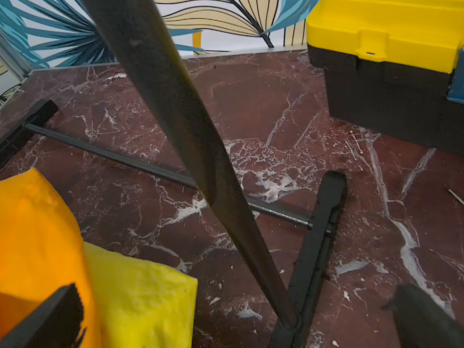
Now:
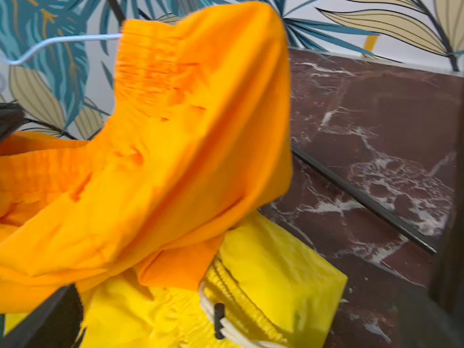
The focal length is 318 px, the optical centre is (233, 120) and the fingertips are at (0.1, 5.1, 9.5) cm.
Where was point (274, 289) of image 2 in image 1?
[116, 335]
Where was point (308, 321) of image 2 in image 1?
out of view
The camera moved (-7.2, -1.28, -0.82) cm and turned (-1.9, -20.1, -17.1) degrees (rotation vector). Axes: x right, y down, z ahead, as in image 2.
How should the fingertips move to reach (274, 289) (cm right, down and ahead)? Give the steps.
In image 1: (116, 335)
Lens distortion: small
With the camera's turn undone = (116, 335) rotated by (1.9, 20.1, 17.1) degrees = (183, 279)
Disparity in x = 183 − 274 = -91 px
Pixels from centre = 183 − 233 = -50 px
Depth = (focal length × move right − pixels from centre × move ahead) ÷ disparity = (318 × (-7.2) − (-50) × (-0.82)) ÷ (-91) = (-2289.6 − 41) ÷ (-91) = -2330.6 ÷ (-91) = 25.6 cm
Right of the camera ≈ 3.4 cm
Down from the camera ≈ 12.8 cm
From the fingertips = (right, down, depth) − fingertips = (3.4, 12.8, 25.6) − (0.1, 5.1, 9.5) = (3.3, 7.7, 16.1) cm
Would the fingertips close on that exact spot? no
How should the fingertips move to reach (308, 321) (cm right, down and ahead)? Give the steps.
In image 1: out of view, so can't triangulate
Depth ≈ 25.5 cm
Right of the camera ≈ 6.0 cm
Down from the camera ≈ 15.1 cm
From the fingertips = (right, down, depth) − fingertips = (6.0, 15.1, 25.5) − (0.1, 5.1, 9.5) = (5.9, 10.0, 16.0) cm
Would the fingertips close on that exact spot? no
